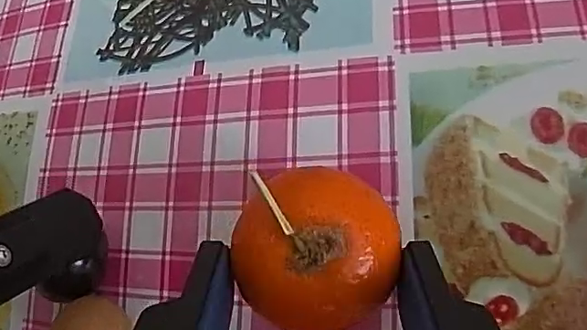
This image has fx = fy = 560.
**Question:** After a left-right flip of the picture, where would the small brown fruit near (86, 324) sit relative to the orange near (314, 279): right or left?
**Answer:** Right

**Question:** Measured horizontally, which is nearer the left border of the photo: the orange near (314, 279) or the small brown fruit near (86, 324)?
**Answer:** The small brown fruit

